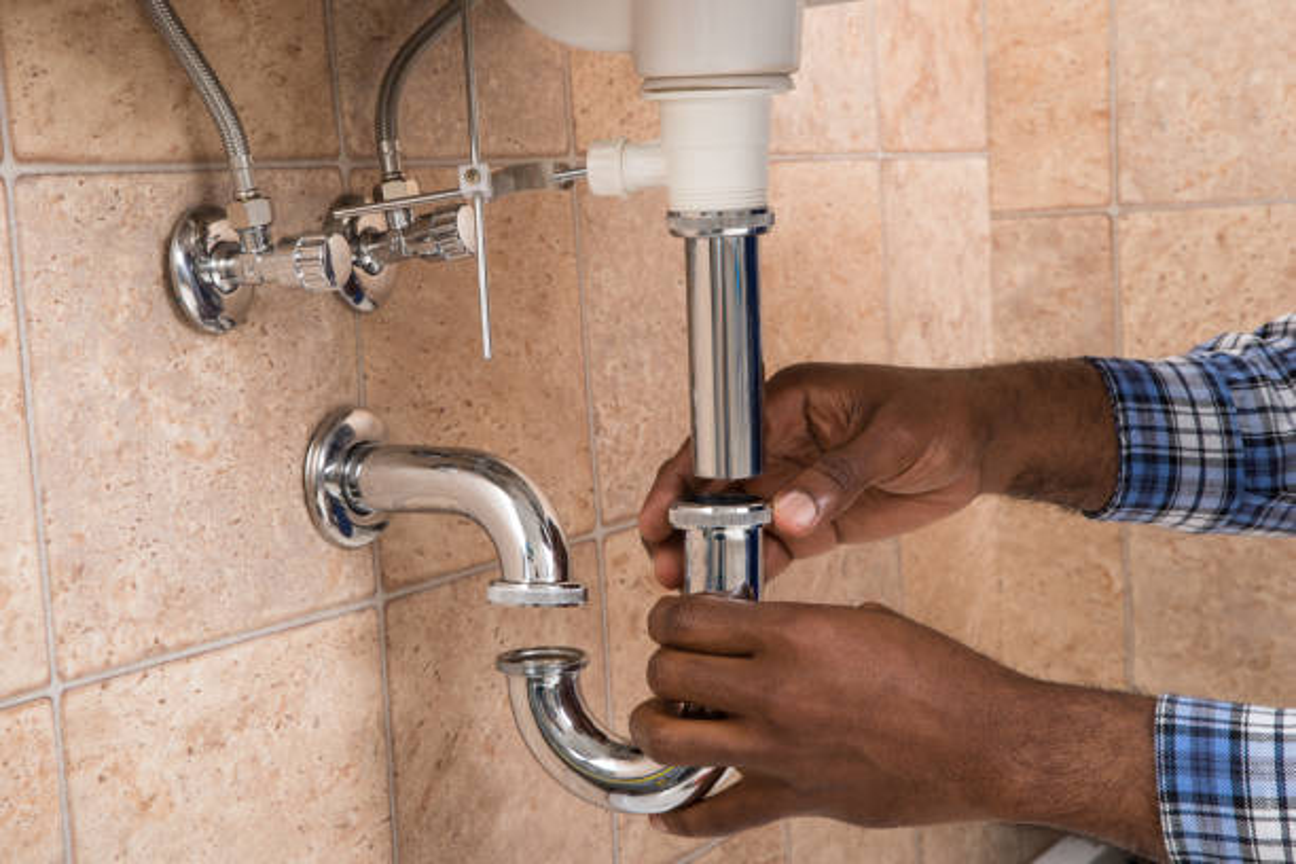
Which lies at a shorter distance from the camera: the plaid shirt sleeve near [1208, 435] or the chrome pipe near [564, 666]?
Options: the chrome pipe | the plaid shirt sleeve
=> the chrome pipe
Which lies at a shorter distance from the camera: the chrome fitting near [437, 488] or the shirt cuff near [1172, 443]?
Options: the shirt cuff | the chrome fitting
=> the chrome fitting
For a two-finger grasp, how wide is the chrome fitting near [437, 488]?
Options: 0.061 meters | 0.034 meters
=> 0.061 meters
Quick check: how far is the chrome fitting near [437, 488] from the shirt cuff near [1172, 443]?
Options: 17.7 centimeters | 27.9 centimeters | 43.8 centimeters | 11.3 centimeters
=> 43.8 centimeters
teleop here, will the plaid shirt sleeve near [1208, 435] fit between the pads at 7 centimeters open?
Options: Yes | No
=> No
